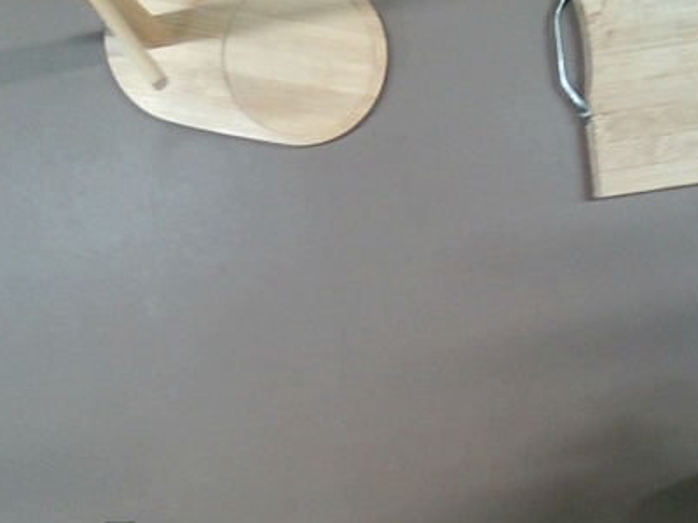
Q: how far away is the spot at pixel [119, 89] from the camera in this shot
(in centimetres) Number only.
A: 55.6
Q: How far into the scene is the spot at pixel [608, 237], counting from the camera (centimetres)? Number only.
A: 55.4
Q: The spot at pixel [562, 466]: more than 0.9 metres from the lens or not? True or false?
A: false
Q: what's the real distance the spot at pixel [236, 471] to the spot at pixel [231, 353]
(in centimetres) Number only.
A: 10.4
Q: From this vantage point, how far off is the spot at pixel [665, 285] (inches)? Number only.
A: 21.9
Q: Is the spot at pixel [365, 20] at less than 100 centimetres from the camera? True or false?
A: true
